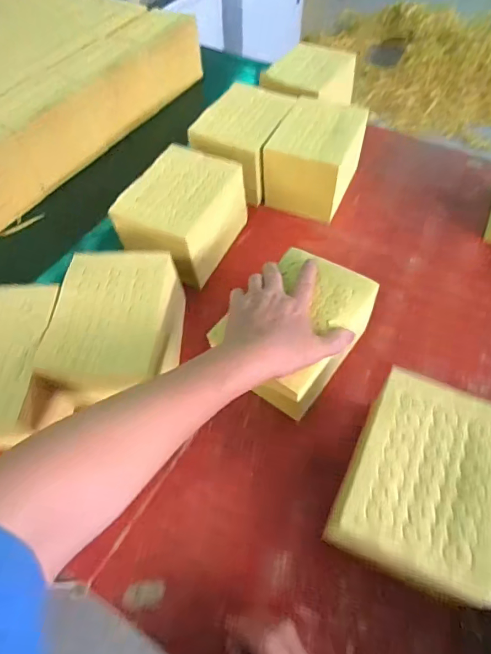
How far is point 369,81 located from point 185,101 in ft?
6.674

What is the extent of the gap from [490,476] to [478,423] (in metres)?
0.047

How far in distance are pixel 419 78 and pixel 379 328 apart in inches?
96.29

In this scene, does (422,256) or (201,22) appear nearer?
(422,256)

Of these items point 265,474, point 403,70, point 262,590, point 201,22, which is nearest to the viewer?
point 262,590

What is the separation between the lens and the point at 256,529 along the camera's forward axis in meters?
0.433

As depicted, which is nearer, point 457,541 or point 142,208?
point 457,541

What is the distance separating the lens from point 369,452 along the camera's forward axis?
0.365m

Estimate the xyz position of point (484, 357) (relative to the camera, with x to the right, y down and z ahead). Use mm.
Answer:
(308, 40, 539)

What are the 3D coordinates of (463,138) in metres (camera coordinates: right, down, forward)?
(1.188, -1.029, 2.274)

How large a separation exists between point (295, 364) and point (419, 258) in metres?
0.356

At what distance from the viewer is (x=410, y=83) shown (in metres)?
2.390

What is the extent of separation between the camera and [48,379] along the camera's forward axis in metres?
0.412

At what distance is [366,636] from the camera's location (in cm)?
37.9

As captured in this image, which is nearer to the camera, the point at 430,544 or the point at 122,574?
the point at 430,544

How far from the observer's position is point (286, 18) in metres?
2.197

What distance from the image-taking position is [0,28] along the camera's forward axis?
2.829 feet

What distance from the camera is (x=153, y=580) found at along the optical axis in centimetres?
40.2

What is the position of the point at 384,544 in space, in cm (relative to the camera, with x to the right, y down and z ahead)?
(10.8, 16.9, 32.4)

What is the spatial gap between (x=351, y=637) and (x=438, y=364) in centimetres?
32.2

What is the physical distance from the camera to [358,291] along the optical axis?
459 mm

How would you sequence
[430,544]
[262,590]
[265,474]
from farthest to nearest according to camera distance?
[265,474]
[262,590]
[430,544]

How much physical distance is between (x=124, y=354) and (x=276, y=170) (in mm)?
375
